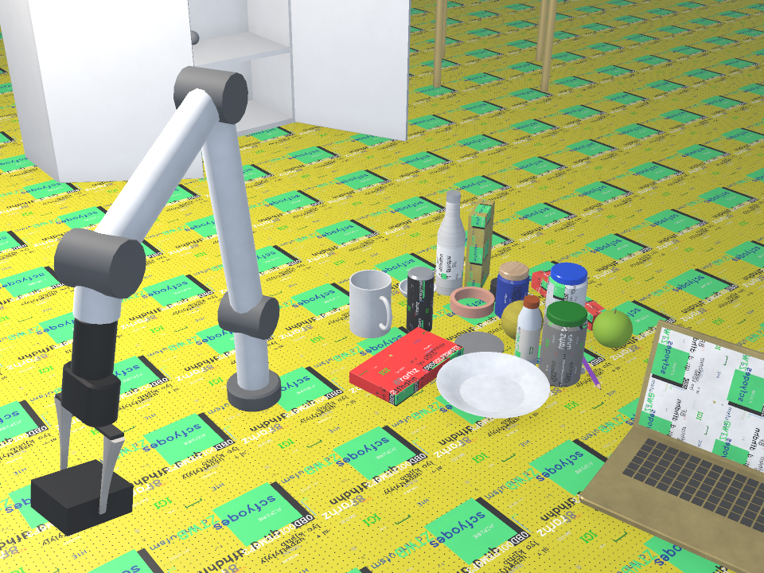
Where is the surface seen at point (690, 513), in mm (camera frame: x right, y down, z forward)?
(475, 350, 1434)

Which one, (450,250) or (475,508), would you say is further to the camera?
(450,250)

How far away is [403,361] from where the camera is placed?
1.760m

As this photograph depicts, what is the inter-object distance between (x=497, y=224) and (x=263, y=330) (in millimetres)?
932

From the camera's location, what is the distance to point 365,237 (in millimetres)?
2272

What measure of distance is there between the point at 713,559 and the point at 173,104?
175.0 centimetres

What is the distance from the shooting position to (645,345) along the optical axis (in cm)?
186.6

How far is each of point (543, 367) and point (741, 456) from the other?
0.380 meters

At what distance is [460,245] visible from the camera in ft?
6.483

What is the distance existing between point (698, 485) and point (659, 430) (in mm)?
131

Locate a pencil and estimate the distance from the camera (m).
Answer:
(591, 373), 1.763 m

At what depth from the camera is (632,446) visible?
5.158 feet

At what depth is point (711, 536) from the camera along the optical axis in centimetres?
139.2

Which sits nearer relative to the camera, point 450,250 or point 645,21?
point 450,250

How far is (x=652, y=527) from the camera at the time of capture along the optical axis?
4.619 feet

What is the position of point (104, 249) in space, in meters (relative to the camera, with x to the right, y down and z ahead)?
(-0.331, -0.044, 1.112)

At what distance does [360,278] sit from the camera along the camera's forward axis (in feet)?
6.226
